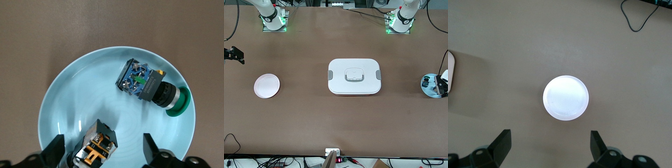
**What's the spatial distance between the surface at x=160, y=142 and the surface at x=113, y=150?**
0.076 m.

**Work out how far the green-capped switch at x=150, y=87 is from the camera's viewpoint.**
0.142 m.

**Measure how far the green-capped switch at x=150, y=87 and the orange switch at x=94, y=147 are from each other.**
0.085 m.

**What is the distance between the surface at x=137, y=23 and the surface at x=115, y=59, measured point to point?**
0.053 m.

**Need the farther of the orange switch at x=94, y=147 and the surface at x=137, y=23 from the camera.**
The surface at x=137, y=23.

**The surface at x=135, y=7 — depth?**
0.160 m.

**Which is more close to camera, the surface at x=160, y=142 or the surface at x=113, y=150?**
The surface at x=113, y=150.

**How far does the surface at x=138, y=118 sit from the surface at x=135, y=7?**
0.137 m.

